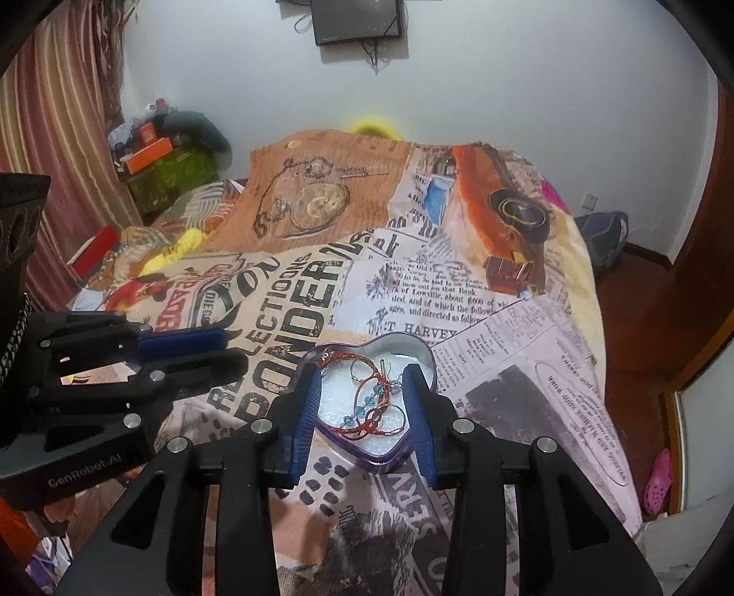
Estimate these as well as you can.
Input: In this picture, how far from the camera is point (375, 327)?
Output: 252 millimetres
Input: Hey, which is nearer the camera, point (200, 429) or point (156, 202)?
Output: point (200, 429)
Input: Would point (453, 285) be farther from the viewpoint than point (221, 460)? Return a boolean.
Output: true
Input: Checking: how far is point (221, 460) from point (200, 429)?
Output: 158 millimetres
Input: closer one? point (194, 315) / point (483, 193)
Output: point (194, 315)
